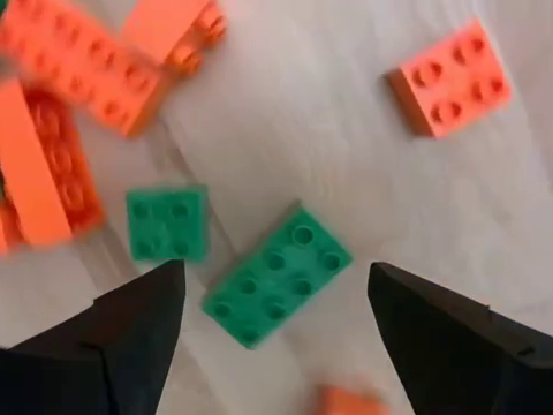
depth of the spot at pixel 35,314
Tell me briefly. About 18 centimeters from the camera.
depth of the spot at pixel 224,167
Tell me briefly. About 17 centimeters from the camera.
depth of the spot at pixel 399,172
Tell me briefly. About 17 centimeters from the camera.
